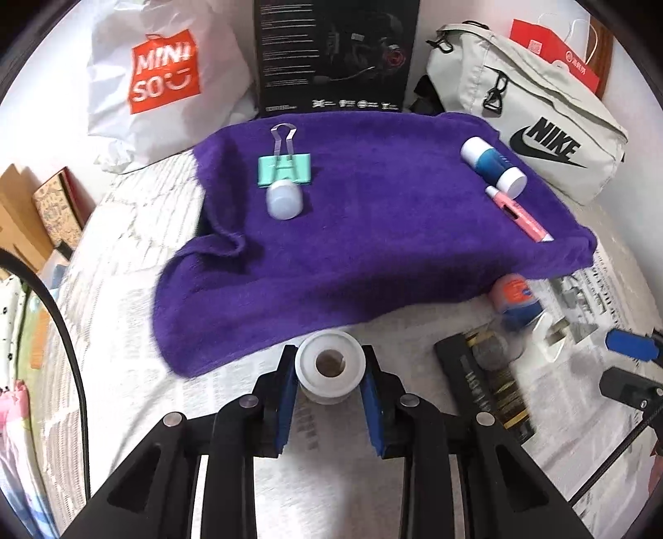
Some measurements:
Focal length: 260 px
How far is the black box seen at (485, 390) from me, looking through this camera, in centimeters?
11.1 cm.
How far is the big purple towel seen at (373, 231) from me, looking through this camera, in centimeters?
17.3 cm.
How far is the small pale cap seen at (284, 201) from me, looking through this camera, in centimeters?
16.4 cm.
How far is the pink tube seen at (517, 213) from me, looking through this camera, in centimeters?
18.2 cm.
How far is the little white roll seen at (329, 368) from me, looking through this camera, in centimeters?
10.7 cm.
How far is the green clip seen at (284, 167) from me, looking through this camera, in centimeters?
19.2 cm.
